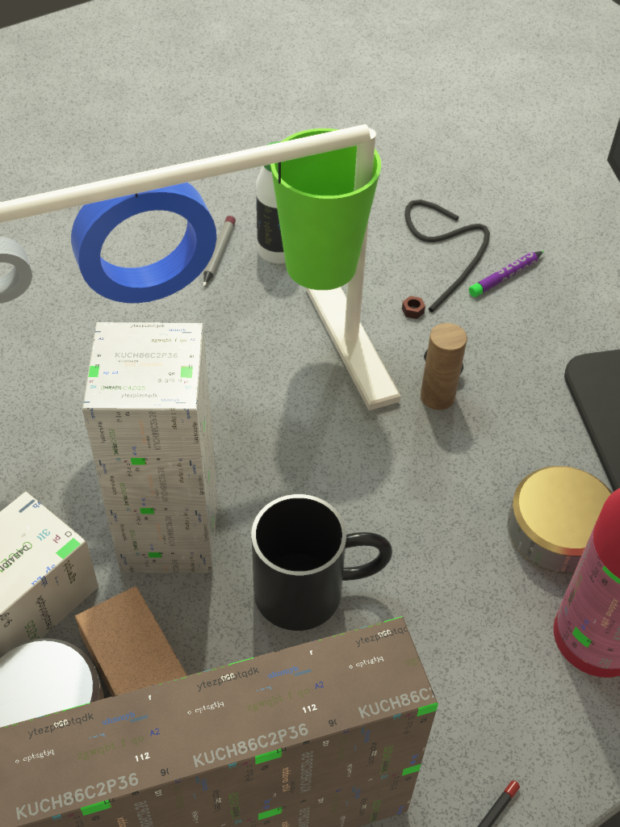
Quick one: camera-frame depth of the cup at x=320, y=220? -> 81.7 centimetres
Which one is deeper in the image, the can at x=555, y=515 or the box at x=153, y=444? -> the can
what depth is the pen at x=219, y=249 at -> 105.0 centimetres
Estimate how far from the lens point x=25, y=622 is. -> 76.3 centimetres
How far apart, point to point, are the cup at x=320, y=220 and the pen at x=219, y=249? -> 25.2 centimetres
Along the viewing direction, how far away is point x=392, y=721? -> 58.1 centimetres
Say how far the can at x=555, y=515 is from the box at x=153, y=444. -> 32.9 centimetres
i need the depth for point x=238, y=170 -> 77.6 centimetres
